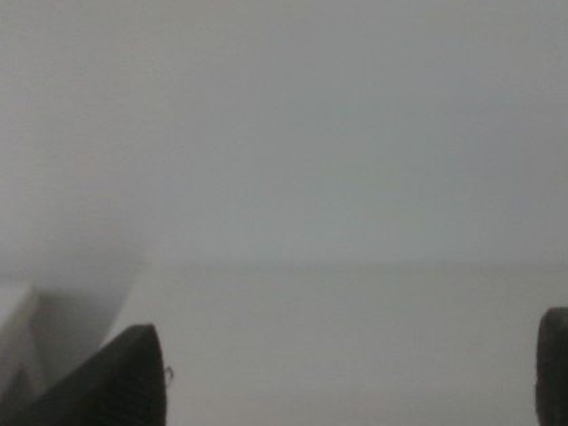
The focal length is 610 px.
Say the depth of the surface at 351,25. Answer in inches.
22.1 inches

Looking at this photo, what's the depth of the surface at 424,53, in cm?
56.7 centimeters

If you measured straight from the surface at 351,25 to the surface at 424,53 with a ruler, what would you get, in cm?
7.4 centimeters

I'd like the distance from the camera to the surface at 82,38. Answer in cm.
58.4 centimeters

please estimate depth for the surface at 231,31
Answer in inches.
22.5 inches

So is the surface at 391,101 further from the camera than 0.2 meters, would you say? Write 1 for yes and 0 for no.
1

